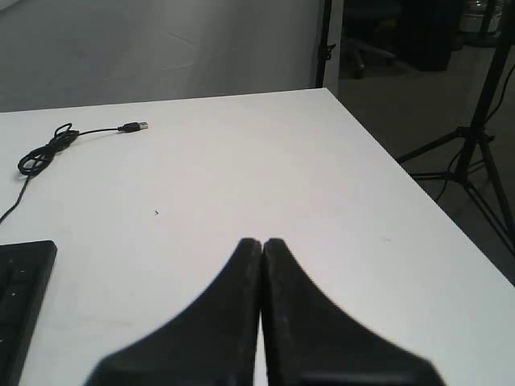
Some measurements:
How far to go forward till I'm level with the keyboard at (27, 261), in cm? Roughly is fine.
Roughly 17 centimetres.

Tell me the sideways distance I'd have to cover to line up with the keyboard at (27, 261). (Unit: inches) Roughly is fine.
Should be 7 inches to the left.

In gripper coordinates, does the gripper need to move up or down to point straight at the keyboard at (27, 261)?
The gripper should go down.

